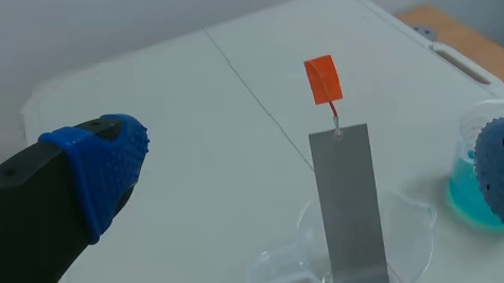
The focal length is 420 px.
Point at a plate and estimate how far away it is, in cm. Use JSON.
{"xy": [348, 209], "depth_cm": 32.4}
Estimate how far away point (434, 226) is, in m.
0.387
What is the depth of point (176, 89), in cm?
54.4
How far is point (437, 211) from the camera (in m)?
0.398
